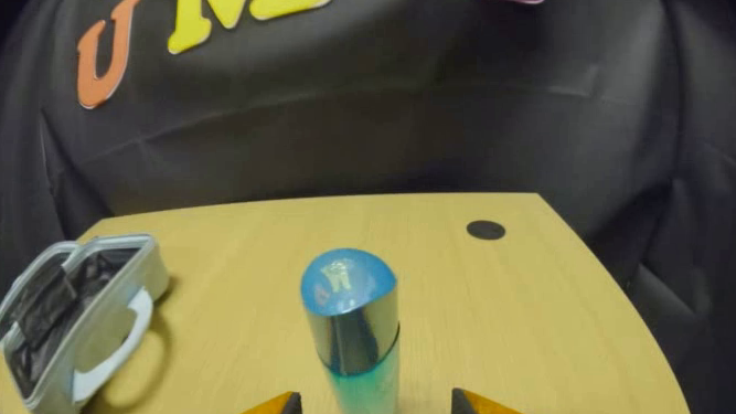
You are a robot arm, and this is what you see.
Along the viewing direction, how far away is the spot at 120,114 (millimeters)? Digits only. 633
Along the viewing direction, how far away is the bench at 552,319 (millimeters)? Digits only. 290
Along the viewing direction, how far away is the spot at 562,27 (millimeters)? Digits only. 469
Along the viewing direction, how far away is the spot at 230,168 (millimeters)? Digits only. 649
Along the viewing direction, how far away is the spot at 588,64 (millimeters)? Digits only. 495
Along the viewing direction, how far away is the spot at 567,88 (millimeters)? Digits only. 519
